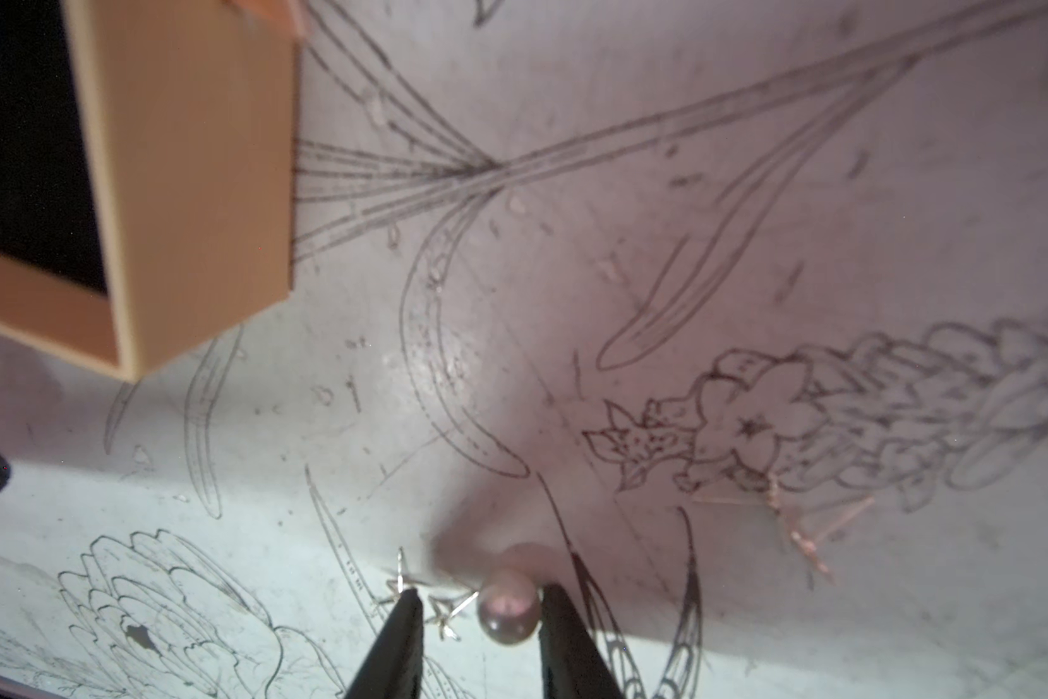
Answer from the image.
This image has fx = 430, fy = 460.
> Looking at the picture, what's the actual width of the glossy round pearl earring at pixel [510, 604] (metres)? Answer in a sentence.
The breadth of the glossy round pearl earring at pixel [510, 604] is about 0.014 metres.
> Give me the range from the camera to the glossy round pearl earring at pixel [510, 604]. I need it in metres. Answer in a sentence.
The range from the camera to the glossy round pearl earring at pixel [510, 604] is 0.092 metres.
